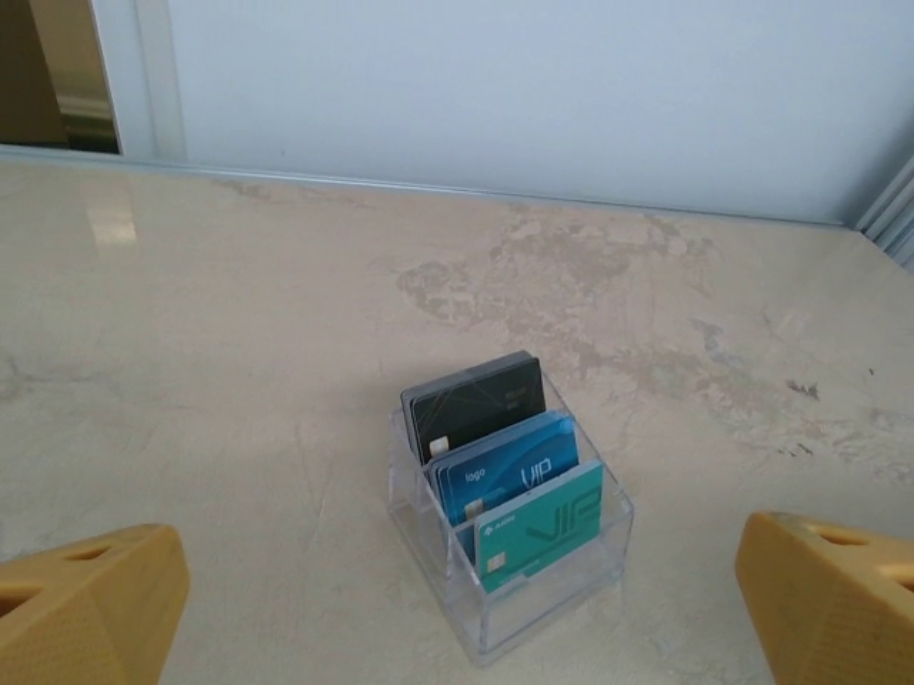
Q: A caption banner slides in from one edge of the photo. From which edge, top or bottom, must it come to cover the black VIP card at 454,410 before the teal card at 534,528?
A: top
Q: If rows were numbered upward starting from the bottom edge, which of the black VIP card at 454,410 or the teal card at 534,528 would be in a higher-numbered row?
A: the black VIP card
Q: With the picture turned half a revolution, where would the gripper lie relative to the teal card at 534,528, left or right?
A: right
